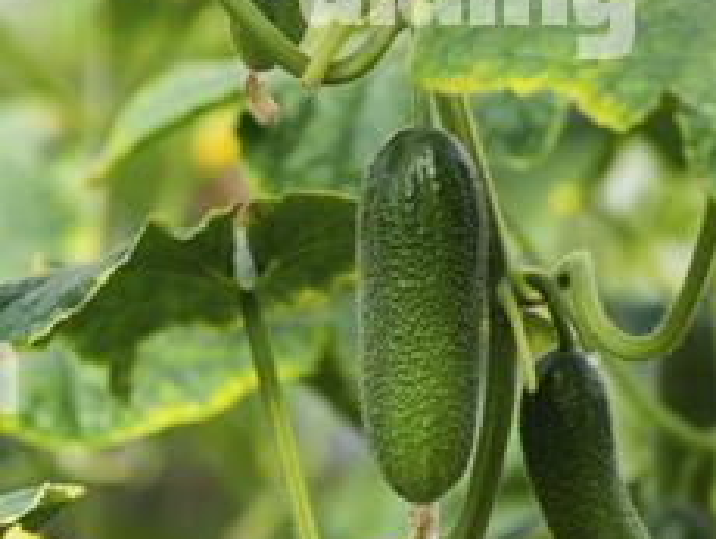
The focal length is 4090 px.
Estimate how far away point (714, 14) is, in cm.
105.7
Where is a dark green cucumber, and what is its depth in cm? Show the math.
Position in the image: (421, 310)
Edges: (421, 129), (421, 503)
Apparent size = 503 − 129 = 374 px
Real size ≈ 9.9 cm
Depth = focal length × real size / apparent size = 4090 × 9.9 / 374 = 108.3 cm
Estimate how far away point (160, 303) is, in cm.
132.5
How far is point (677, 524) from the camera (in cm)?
152.0
